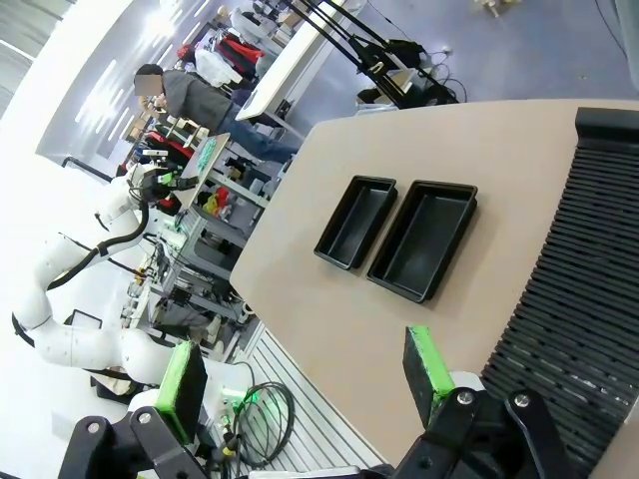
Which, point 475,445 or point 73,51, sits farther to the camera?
point 73,51

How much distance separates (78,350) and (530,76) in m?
2.33

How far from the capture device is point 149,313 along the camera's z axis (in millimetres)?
2749

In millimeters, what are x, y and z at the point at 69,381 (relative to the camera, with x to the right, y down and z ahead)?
(-2108, 1122, 2351)

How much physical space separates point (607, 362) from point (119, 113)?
7.56 meters

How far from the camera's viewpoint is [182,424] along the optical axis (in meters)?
0.10

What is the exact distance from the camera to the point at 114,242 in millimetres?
896

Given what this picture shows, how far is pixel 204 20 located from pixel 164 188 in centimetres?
615.0

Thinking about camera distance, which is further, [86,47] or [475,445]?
[86,47]

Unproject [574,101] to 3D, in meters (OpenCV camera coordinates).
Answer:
(0.387, -0.224, 0.425)

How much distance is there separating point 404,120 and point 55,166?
4016 millimetres

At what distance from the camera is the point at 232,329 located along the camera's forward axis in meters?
2.94

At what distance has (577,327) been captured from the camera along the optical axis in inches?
12.03

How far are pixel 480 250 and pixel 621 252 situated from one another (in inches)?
8.09

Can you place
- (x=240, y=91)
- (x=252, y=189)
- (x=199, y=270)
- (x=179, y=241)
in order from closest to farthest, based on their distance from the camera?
1. (x=179, y=241)
2. (x=199, y=270)
3. (x=252, y=189)
4. (x=240, y=91)

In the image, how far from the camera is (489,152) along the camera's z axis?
531 millimetres

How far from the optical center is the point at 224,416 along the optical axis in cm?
95.1

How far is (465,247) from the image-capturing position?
496 mm

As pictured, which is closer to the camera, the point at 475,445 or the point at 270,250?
the point at 475,445

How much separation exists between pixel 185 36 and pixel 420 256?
262.93 inches

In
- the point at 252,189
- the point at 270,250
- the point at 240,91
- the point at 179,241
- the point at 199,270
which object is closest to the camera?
the point at 270,250

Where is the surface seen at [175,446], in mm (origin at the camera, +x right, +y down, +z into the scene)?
(-37, 50, 76)

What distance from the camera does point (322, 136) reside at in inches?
41.72
